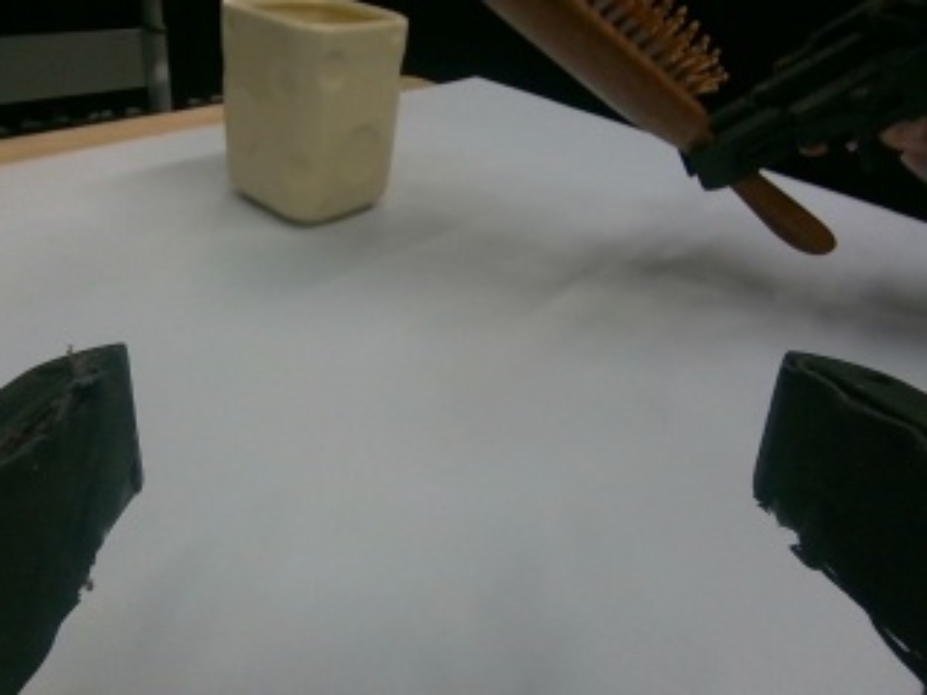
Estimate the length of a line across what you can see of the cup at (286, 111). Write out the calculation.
Actual span ≈ 9.6 cm
Edges: (227, 111), (395, 111)
Span in pixels = 395 - 227 = 168 px
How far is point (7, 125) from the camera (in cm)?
191.8
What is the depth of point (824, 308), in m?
0.37
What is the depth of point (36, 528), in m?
0.07
